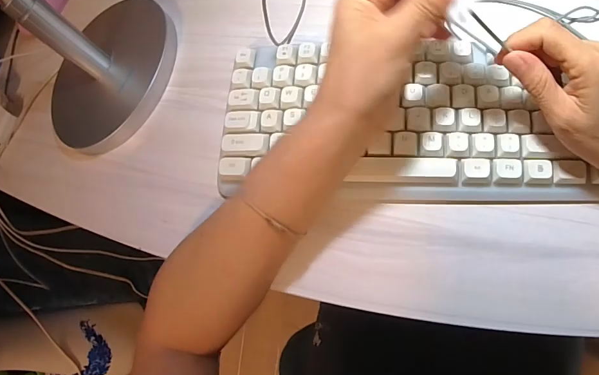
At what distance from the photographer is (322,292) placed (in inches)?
11.13

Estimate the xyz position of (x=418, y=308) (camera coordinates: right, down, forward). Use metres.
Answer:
(0.082, 0.087, 0.263)

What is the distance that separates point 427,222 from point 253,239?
124 millimetres

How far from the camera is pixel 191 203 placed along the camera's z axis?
13.37 inches

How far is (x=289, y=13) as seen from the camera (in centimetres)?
34.5

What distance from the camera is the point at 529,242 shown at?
0.249 metres

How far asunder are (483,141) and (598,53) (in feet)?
0.347

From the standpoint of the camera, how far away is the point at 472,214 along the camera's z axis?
0.866ft

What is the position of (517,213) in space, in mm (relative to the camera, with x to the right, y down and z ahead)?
(156, 20, 254)

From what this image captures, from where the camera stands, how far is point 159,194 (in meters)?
0.349

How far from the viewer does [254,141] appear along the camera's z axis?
29.9 cm

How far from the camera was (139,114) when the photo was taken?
35.9 cm

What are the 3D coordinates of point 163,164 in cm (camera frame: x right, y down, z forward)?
(-12.9, -2.0, 35.4)

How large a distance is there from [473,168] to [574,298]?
12.8 centimetres

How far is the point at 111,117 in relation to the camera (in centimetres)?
36.9
